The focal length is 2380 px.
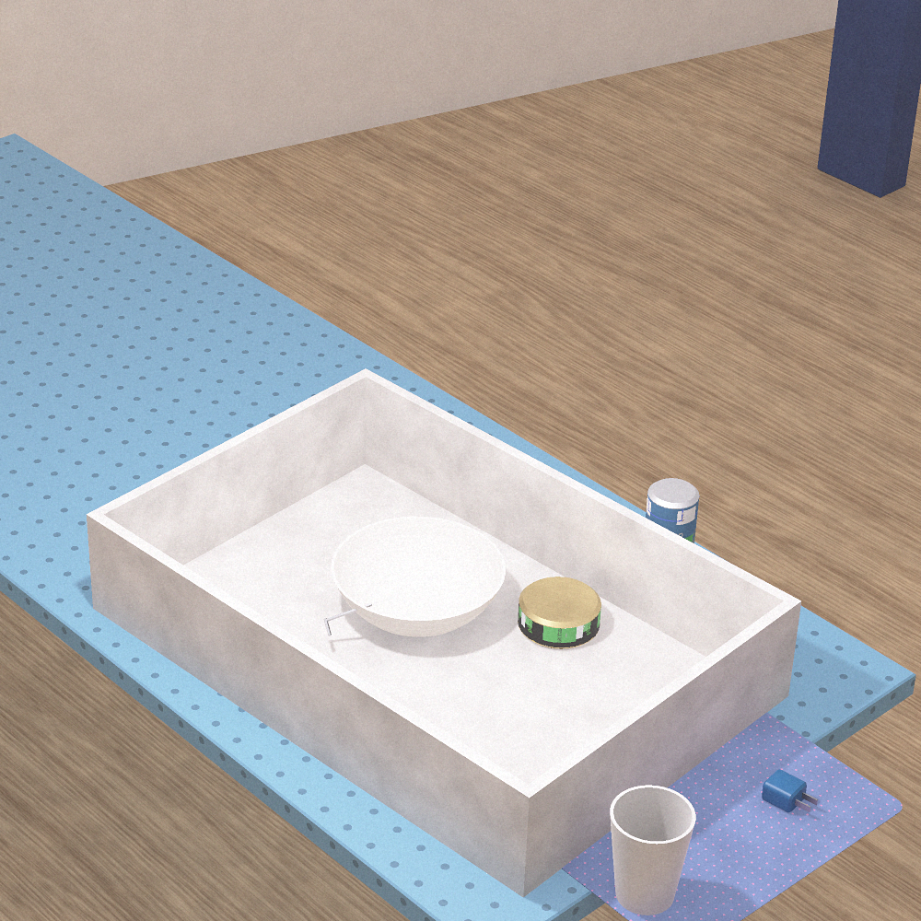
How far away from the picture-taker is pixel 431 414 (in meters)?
2.589

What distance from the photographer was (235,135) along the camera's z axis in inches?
182.60

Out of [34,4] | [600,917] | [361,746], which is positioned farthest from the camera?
[34,4]

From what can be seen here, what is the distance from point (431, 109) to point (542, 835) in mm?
2911

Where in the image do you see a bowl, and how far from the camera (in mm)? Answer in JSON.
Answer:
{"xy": [418, 574], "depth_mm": 2524}

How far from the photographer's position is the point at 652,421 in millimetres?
3920

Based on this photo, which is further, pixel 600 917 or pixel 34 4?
pixel 34 4

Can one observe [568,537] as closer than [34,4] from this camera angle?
Yes

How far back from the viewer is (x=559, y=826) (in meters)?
2.141

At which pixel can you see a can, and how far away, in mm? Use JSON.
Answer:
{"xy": [559, 612], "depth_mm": 2432}

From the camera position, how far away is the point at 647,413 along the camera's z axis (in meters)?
3.938

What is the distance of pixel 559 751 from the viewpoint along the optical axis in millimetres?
2308

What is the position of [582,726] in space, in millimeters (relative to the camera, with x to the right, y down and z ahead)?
(120, 261, 2339)

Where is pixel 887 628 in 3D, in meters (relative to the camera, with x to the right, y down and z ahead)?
(0.623, 0.245, 3.477)

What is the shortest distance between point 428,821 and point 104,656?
0.417 metres

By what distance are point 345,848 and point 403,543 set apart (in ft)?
1.417

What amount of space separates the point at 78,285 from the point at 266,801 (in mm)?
979

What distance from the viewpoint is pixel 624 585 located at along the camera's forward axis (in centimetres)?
247.9

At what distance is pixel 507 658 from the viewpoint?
2423 mm
